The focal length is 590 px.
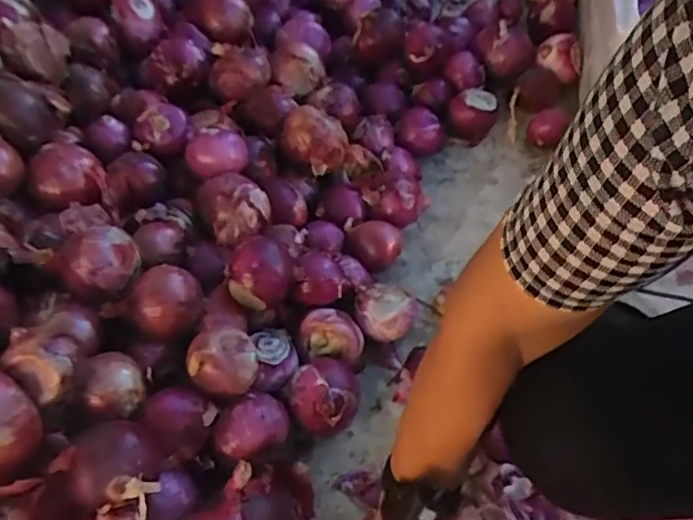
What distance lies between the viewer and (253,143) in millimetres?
899

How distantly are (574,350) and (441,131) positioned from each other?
66.5cm

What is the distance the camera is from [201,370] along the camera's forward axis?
66.1 centimetres

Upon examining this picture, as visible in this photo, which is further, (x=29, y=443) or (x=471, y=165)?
(x=471, y=165)

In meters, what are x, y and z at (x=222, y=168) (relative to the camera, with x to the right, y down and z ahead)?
(-0.178, -0.131, 0.842)

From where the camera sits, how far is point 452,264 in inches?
36.11

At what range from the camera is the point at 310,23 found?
43.86 inches

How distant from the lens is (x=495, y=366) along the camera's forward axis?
0.419 meters

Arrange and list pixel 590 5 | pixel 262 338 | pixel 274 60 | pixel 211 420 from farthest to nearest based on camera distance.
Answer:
pixel 590 5, pixel 274 60, pixel 262 338, pixel 211 420

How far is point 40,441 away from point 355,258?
0.461 metres

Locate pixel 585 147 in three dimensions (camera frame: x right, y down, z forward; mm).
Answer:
(119, -56, 291)

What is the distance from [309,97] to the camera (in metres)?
0.985

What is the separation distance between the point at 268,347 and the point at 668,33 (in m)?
0.614

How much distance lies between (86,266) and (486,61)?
81.3 centimetres

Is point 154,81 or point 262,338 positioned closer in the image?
point 262,338

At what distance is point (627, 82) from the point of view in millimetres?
263

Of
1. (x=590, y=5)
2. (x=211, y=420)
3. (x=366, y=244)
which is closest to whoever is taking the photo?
(x=211, y=420)

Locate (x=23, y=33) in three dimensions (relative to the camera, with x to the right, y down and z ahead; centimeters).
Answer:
(-41.8, -29.3, 76.0)

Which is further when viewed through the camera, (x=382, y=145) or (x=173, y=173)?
(x=382, y=145)

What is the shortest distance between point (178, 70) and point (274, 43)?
0.287 m

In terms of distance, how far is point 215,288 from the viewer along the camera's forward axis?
30.28 inches

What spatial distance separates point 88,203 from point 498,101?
2.358 ft

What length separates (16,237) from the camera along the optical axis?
2.309ft
